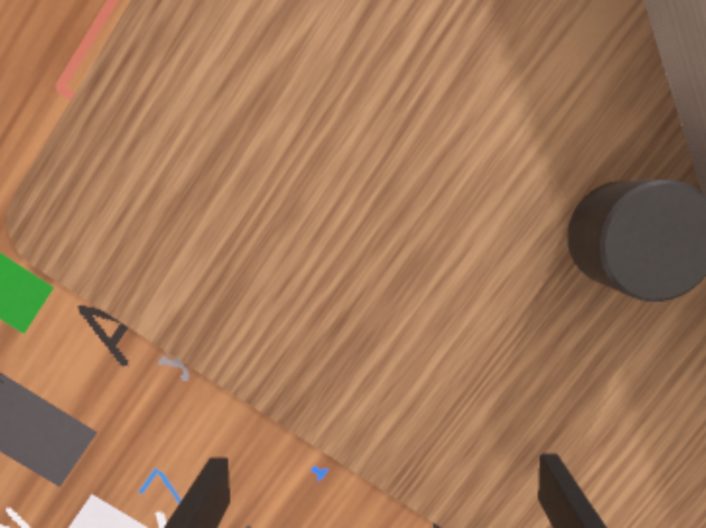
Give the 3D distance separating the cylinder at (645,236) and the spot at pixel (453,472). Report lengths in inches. 3.6 inches.
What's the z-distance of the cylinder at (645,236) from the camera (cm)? 13.5 centimeters.
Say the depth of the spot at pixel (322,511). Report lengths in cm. 17.8 centimeters.
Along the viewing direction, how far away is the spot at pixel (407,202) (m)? 0.163 meters.
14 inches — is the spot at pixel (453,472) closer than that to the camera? Yes.
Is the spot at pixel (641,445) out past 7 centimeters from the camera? Yes.
